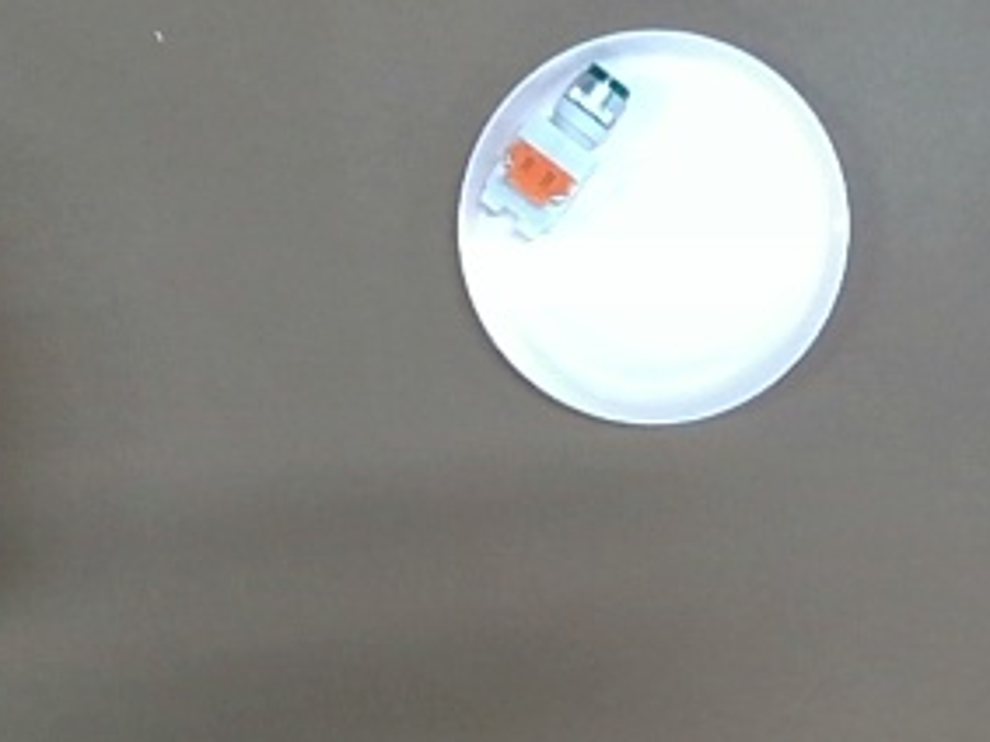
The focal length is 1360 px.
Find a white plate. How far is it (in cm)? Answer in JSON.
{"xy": [687, 271], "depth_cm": 65.5}
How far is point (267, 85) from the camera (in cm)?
65.7
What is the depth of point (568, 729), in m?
0.689
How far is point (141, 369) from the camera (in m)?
0.676
